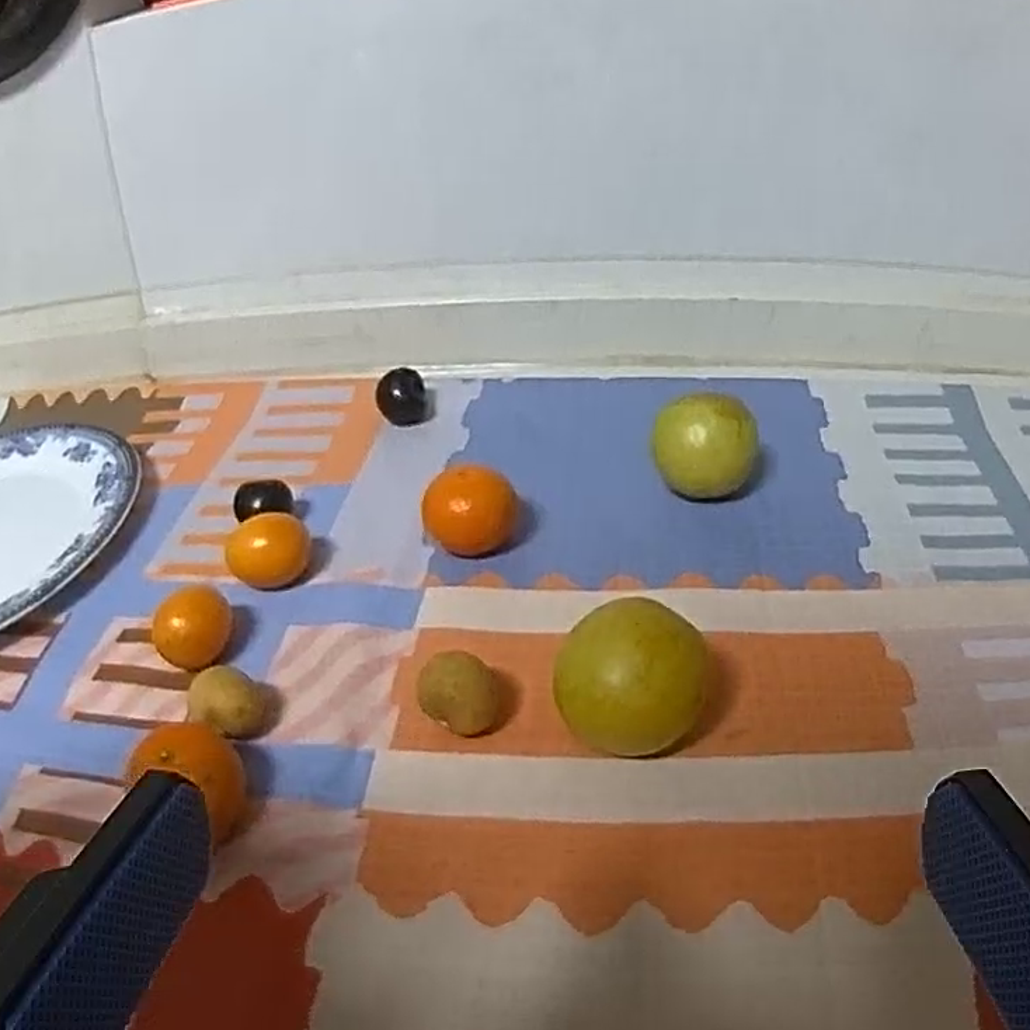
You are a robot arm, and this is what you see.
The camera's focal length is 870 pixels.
### Is the larger green fruit seen at (636, 664) more than 0.8 inches wide, edge to edge? Return JSON.
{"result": true}

